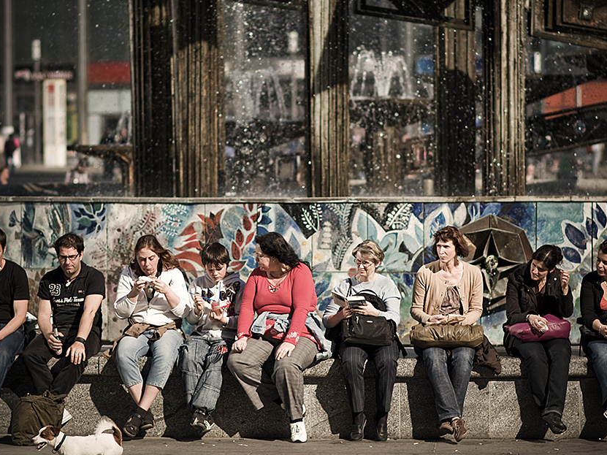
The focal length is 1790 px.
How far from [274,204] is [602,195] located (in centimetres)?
372

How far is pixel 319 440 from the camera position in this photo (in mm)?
12519

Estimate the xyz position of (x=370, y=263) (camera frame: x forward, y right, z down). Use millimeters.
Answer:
(12721, 478, 255)

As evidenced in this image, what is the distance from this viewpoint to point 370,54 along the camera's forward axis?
28.0 m

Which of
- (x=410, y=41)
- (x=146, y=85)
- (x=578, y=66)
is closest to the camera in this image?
(x=146, y=85)

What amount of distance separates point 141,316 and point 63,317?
57 centimetres

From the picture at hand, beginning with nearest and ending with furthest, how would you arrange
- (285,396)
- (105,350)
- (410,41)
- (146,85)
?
(285,396) → (105,350) → (146,85) → (410,41)

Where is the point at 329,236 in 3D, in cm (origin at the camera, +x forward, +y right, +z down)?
(1529, 22, 8)

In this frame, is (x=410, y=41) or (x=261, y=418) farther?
(x=410, y=41)

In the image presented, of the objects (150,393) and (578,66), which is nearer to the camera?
(150,393)

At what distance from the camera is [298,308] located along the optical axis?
41.5 feet

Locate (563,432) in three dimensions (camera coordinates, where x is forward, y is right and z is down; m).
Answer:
(12.34, 1.79, 1.42)

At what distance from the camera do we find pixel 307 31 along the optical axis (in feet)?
54.2

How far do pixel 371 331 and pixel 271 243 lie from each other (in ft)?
3.53

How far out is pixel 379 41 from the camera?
27983mm

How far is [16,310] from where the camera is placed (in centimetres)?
1305

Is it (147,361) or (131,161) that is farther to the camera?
(131,161)

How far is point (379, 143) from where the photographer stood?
77.7 ft

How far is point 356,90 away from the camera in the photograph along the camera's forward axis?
2662 centimetres

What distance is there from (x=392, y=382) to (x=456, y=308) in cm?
100

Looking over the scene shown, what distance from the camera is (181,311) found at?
12.9 meters

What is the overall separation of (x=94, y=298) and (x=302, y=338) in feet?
5.11

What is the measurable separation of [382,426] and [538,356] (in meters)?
1.18
